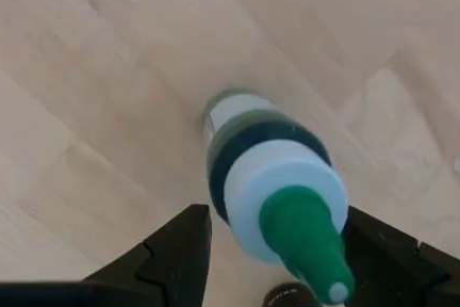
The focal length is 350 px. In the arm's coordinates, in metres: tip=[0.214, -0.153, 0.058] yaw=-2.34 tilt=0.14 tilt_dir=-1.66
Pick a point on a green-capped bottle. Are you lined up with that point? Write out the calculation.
Green-capped bottle: pixel (266, 167)
Spot straight below the gripper: (267, 211)
Error right in the picture ≈ -0.006 m
Error up in the picture ≈ 0.023 m
Picture right, in the arm's axes = (cos(yaw), sin(yaw)) = (cos(-2.34), sin(-2.34)) = (-0.696, -0.718)
Picture up, in the arm's axes = (-sin(yaw), cos(yaw)) = (0.718, -0.696)
Move = error right * picture right + error up * picture up = -0.006 * (-0.696, -0.718) + 0.023 * (0.718, -0.696) = (0.021, -0.012) m
Target = tip + move = (0.214, -0.153) + (0.021, -0.012) = (0.235, -0.165) m
Length of the move = sqrt(0.021^2 + (-0.012)^2) = 0.024 m
Lined up (within 0.02 m)? 0.024 >= 0.02, so no
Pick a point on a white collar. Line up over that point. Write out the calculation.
White collar: pixel (261, 199)
Spot straight below the gripper: (267, 211)
Error right in the picture ≈ -0.008 m
Error up in the picture ≈ 0.016 m
Picture right, in the arm's axes = (cos(yaw), sin(yaw)) = (cos(-2.34), sin(-2.34)) = (-0.696, -0.718)
Picture up, in the arm's axes = (-sin(yaw), cos(yaw)) = (0.718, -0.696)
Move = error right * picture right + error up * picture up = -0.008 * (-0.696, -0.718) + 0.016 * (0.718, -0.696) = (0.017, -0.005) m
Target = tip + move = (0.214, -0.153) + (0.017, -0.005) = (0.231, -0.158) m
Length of the move = sqrt(0.017^2 + (-0.005)^2) = 0.018 m
Lined up before moving (within 0.02 m)? 0.018 < 0.02, so yes
